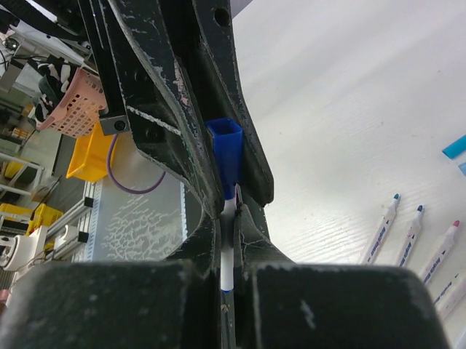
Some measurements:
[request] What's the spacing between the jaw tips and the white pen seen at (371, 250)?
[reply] Roughly 22.1 centimeters.
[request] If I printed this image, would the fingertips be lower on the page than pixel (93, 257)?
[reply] No.
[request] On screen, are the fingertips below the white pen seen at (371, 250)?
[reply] No.
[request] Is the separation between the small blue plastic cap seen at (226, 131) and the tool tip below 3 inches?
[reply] Yes.
